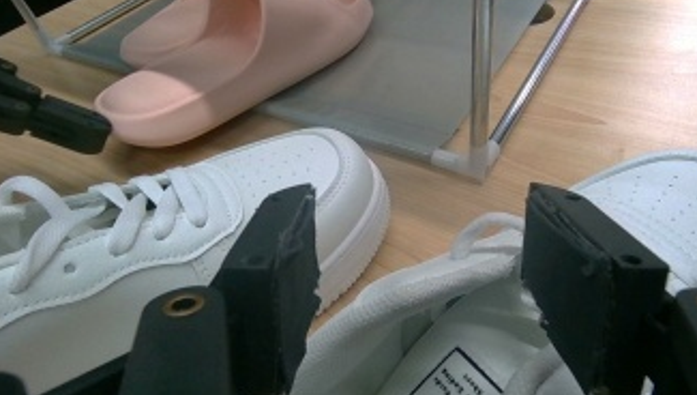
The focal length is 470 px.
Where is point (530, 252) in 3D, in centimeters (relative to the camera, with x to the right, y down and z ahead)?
(3.7, 1.1, 9.1)

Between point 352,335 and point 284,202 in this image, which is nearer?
point 284,202

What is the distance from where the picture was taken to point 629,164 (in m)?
0.20

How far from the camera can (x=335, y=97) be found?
1.185ft

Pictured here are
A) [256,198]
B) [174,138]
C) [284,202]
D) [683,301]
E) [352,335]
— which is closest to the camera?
[683,301]

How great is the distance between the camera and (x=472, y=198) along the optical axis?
27.2 centimetres

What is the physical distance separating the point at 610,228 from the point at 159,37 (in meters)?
0.42

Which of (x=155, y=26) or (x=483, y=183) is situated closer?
(x=483, y=183)

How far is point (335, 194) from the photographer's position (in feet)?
0.72

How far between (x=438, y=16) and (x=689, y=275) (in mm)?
342

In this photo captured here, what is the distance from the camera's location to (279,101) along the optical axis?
14.60 inches

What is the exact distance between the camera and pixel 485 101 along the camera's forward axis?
24.1cm

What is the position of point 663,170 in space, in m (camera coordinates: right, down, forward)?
(0.133, -0.011, 0.187)

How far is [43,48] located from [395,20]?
37.0 centimetres

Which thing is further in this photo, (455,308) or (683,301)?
(455,308)

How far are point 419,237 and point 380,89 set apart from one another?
0.479ft

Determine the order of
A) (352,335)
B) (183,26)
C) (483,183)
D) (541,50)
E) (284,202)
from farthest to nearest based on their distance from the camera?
(183,26)
(541,50)
(483,183)
(352,335)
(284,202)

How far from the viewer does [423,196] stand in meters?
0.28

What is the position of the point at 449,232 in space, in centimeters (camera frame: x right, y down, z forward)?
(5.7, 2.0, 25.9)

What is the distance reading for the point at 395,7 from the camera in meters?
0.45

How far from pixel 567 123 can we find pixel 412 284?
0.24 m

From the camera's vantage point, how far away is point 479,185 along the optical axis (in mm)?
278
